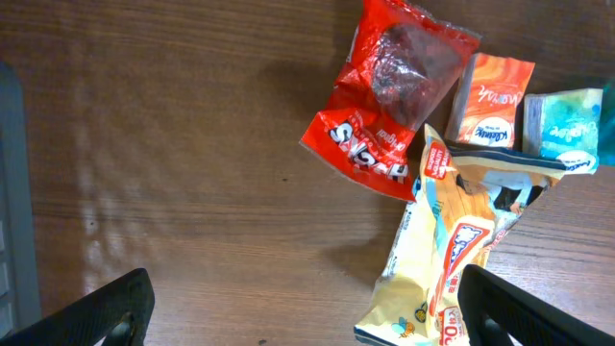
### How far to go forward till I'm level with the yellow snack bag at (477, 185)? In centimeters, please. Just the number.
14.2

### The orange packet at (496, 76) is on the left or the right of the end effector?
right

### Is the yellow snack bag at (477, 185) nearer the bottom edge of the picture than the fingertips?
no

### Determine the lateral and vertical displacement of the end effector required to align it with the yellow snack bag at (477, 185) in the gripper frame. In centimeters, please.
13.1 to the right; 4.2 down

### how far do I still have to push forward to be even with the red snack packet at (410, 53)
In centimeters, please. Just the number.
18.6

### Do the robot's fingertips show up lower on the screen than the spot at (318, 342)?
no

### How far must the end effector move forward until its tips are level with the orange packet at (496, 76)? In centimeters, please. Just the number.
18.9

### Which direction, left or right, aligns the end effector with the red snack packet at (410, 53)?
right

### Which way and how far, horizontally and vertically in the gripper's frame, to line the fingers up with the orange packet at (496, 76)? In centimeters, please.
15.2 to the right; 3.3 up

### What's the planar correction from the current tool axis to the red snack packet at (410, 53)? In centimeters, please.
7.9 to the right; 5.0 up

